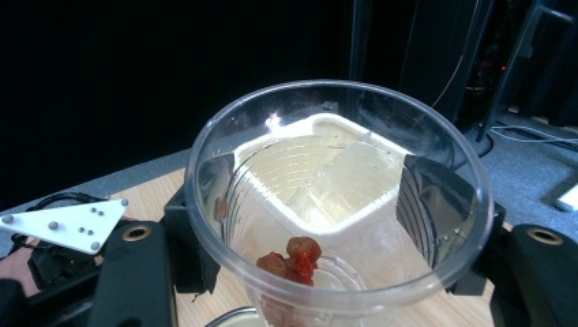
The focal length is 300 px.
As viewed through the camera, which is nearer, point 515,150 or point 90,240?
point 90,240

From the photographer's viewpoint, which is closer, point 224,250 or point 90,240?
point 224,250

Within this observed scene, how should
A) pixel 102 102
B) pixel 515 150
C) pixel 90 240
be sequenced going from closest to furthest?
pixel 90 240 < pixel 102 102 < pixel 515 150

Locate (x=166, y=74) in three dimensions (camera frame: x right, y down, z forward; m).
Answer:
(-0.486, -0.356, 1.181)

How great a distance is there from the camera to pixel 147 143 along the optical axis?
1308mm

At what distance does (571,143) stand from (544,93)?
1.051ft

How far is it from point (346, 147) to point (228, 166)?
0.060 metres

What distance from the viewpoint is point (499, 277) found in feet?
0.222

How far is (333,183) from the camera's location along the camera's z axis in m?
0.150

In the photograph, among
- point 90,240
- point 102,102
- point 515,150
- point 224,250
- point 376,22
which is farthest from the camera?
point 515,150

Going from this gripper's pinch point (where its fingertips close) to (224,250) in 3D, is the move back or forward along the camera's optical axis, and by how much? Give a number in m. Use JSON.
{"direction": "back", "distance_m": 0.048}

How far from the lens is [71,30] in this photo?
0.967m

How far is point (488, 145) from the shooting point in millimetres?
1560

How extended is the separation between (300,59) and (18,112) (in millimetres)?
1125

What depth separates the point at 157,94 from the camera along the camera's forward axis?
3.965ft

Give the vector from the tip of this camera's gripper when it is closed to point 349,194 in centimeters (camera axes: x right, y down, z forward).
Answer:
(2.2, 0.9, 3.6)

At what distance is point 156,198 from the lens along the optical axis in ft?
1.614

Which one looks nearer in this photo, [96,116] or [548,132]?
[96,116]

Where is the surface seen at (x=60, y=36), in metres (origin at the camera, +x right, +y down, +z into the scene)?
(-0.744, -0.415, 0.960)

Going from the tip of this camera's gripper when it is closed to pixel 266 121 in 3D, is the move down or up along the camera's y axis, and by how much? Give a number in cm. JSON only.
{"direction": "up", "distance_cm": 2.4}

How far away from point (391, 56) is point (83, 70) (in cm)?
123.3

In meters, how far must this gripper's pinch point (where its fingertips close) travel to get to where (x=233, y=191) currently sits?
0.030

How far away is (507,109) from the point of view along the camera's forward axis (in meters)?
1.809

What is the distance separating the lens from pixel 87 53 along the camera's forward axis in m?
1.020

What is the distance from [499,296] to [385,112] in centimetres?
7.5

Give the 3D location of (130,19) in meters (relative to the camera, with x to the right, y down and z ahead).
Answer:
(-0.552, -0.500, 1.025)

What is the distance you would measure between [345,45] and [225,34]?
562mm
